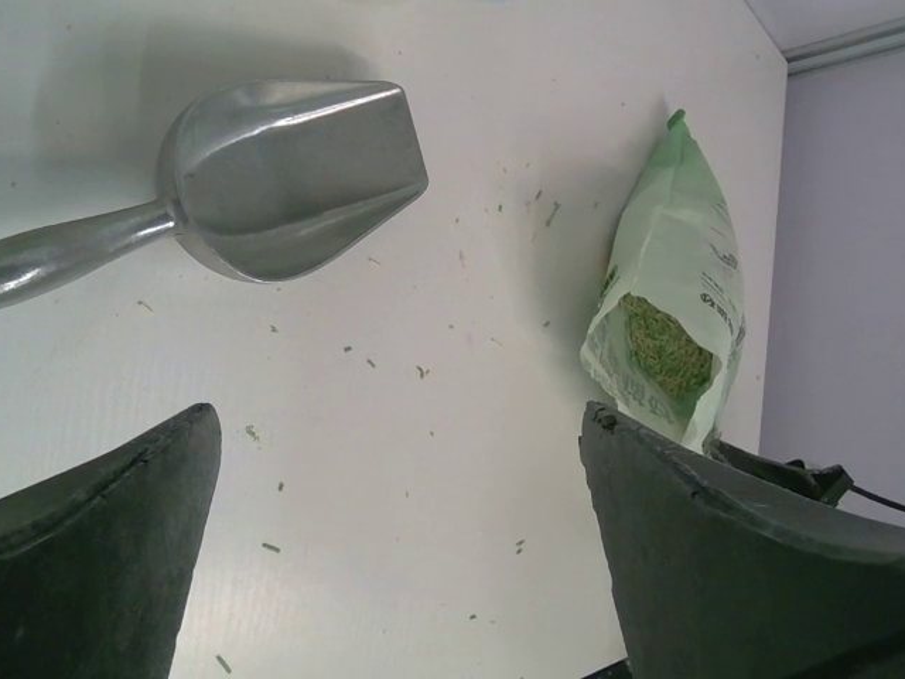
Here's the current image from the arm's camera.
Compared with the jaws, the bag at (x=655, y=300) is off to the right.
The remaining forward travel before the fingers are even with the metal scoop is 170mm.
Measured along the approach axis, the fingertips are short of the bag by 179mm.
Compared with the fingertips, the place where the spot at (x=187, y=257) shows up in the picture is higher.
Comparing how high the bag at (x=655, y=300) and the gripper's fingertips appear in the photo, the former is higher.
